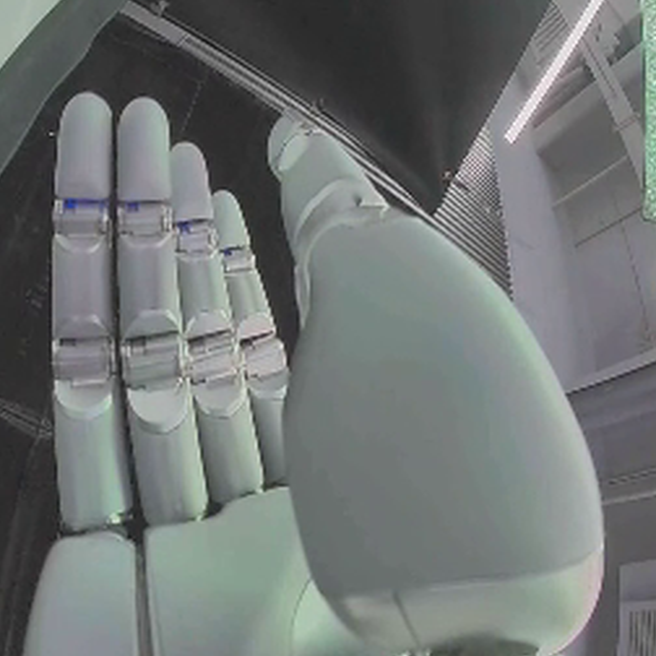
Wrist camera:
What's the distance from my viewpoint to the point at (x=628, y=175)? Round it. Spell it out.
two hundred eighteen centimetres
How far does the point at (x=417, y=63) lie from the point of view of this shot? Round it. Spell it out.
one hundred five centimetres
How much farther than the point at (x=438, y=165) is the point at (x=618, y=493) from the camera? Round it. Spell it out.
fifty-two centimetres
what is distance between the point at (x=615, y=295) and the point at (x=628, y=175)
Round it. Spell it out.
eighty-seven centimetres
